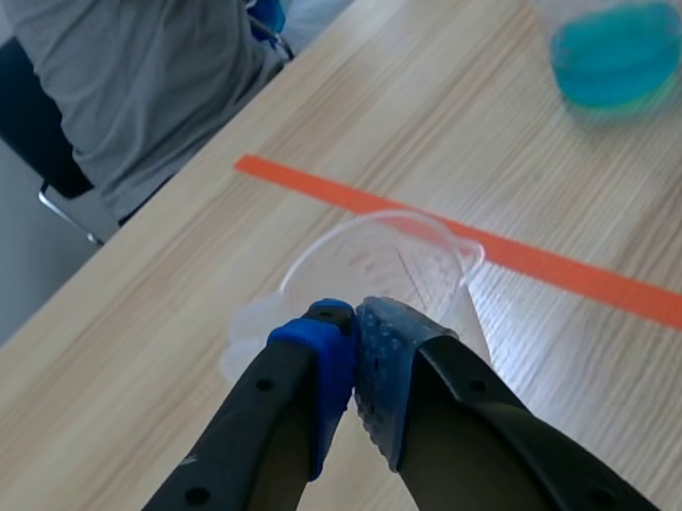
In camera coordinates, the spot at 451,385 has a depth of 75 millimeters.
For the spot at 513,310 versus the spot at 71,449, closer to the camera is the spot at 513,310.
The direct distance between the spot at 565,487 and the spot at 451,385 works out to 19 millimeters.
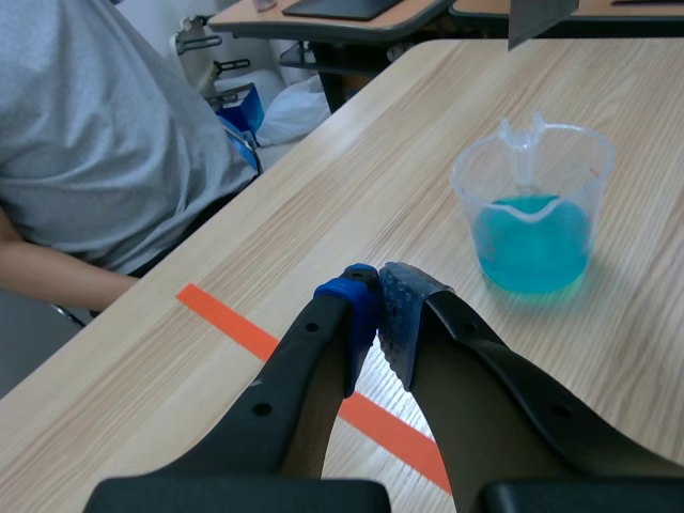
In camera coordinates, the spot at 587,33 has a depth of 555 millimeters.
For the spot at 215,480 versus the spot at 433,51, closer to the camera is the spot at 215,480.
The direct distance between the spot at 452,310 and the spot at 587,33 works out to 634 millimeters.
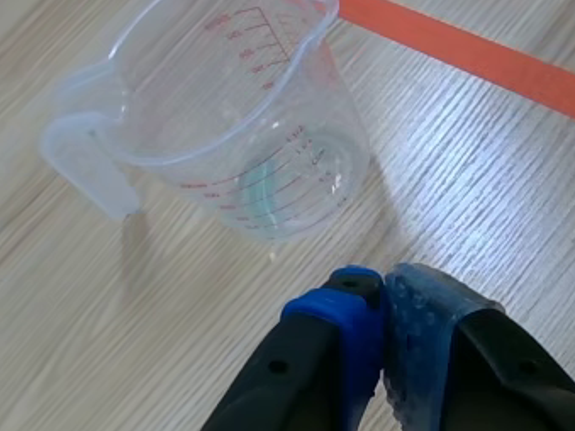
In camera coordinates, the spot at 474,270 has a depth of 256 millimeters.
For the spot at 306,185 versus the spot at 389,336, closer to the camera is the spot at 389,336.
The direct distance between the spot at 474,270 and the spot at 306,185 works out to 73 millimeters.
